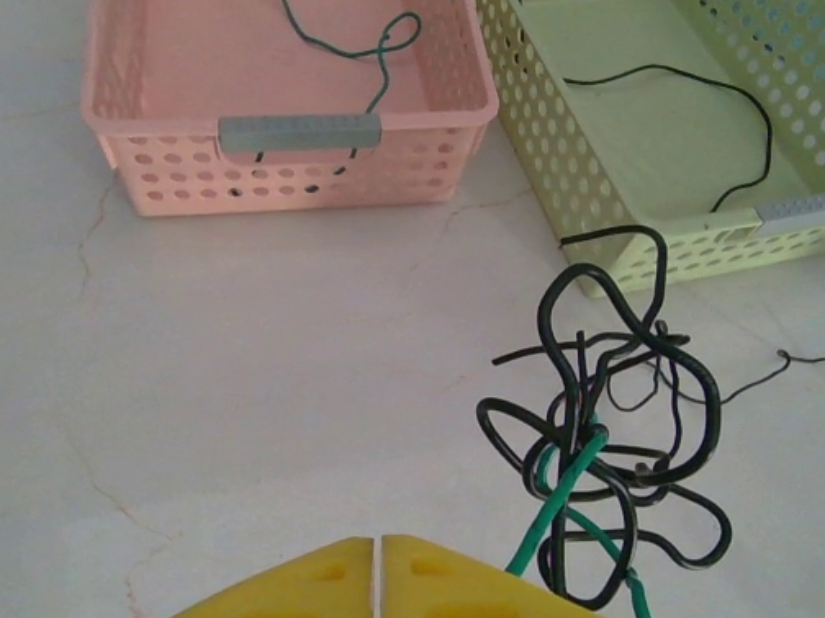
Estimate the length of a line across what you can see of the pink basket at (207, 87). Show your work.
True span ≈ 20.7 cm
Opposite edges: (85, 77), (490, 77)
Apparent span = 490 − 85 = 405 px
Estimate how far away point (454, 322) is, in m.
0.364
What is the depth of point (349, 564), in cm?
8.2
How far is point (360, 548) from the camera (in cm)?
8.6
